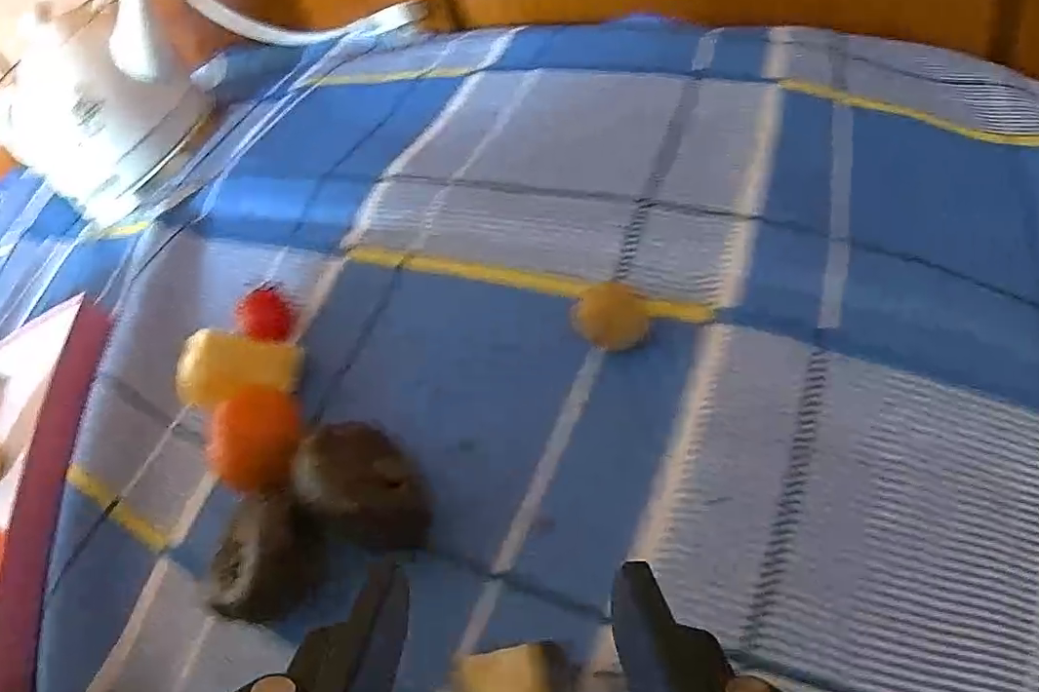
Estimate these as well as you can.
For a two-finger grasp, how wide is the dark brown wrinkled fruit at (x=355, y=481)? 3.2 cm
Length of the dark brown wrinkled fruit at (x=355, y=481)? 4.7 cm
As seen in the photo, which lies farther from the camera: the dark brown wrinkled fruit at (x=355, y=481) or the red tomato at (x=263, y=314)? The red tomato
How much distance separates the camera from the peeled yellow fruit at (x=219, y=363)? 20.8 cm
